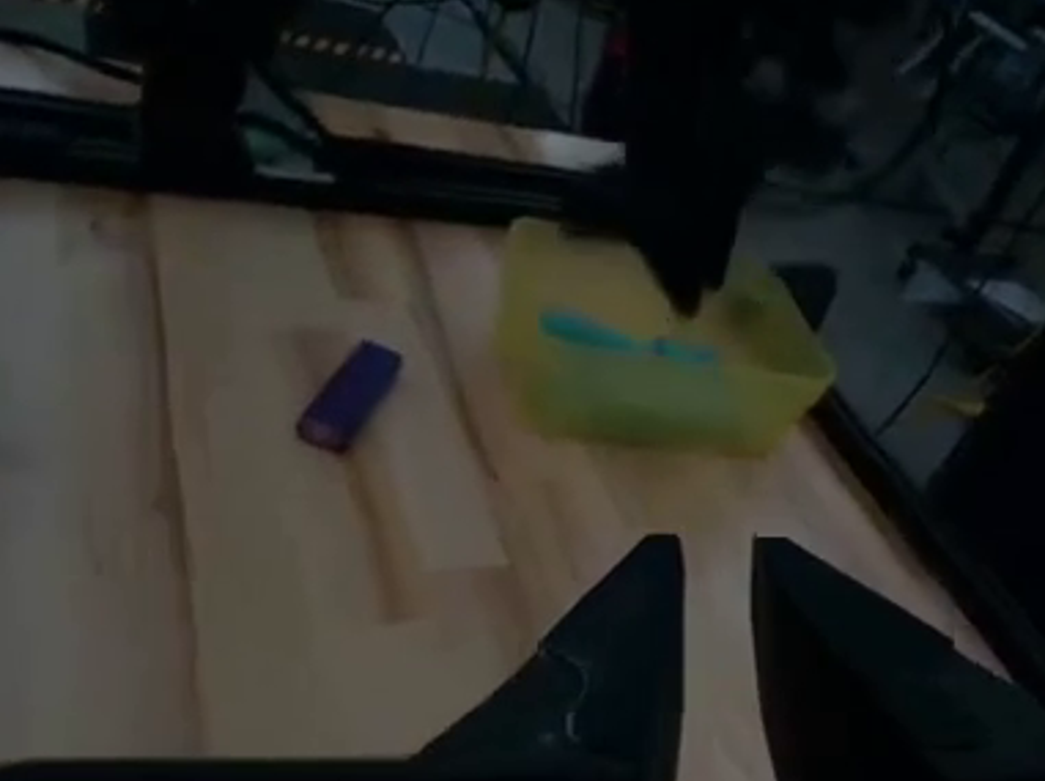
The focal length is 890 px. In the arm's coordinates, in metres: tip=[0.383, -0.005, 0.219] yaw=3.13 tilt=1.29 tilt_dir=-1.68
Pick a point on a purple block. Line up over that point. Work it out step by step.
Purple block: at (341, 406)
Where the gripper would land: below the picture
Offset right in the picture ≈ -0.090 m
Offset up in the picture ≈ 0.273 m
Picture right, in the arm's axes = (cos(yaw), sin(yaw)) = (cos(3.13), sin(3.13)) = (-1.000, 0.012)
Picture up, in the arm's axes = (-sin(yaw), cos(yaw)) = (-0.012, -1.000)
Move = offset right · picture right + offset up · picture up = -0.090 · (-1.000, 0.012) + 0.273 · (-0.012, -1.000) = (0.087, -0.274) m
Goal = tip + move = (0.383, -0.005) + (0.087, -0.274) = (0.470, -0.279) m
Length of the move = √(0.087² + (-0.274)²) = 0.287 m
Lined up before the move (within 0.02 m)? 0.287 ≥ 0.02, so no
